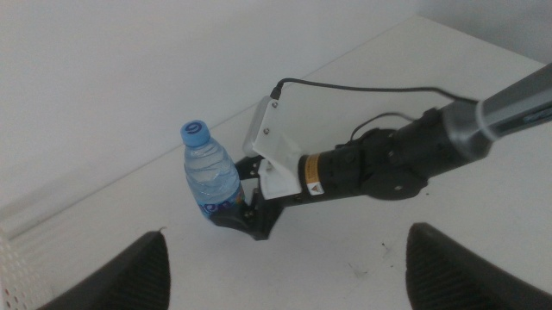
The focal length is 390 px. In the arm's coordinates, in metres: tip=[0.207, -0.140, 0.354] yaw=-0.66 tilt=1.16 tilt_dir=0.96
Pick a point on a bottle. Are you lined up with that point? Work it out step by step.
Bottle: at (210, 176)
Where the gripper would land if it went straight down: below the image
Offset right in the image ~ -0.115 m
Offset up in the image ~ 0.258 m
Image right, in the arm's axes = (cos(yaw), sin(yaw)) = (cos(-0.66), sin(-0.66)) = (0.790, -0.613)
Image up, in the arm's axes = (-sin(yaw), cos(yaw)) = (0.613, 0.790)
Move = offset right * image right + offset up * image up = -0.115 * (0.790, -0.613) + 0.258 * (0.613, 0.790) = (0.067, 0.274) m
New position = tip + move = (0.207, -0.140) + (0.067, 0.274) = (0.274, 0.134) m
Distance to move = sqrt(0.067**2 + 0.274**2) = 0.282 m
Lined up (within 0.02 m)? 0.282 >= 0.02, so no
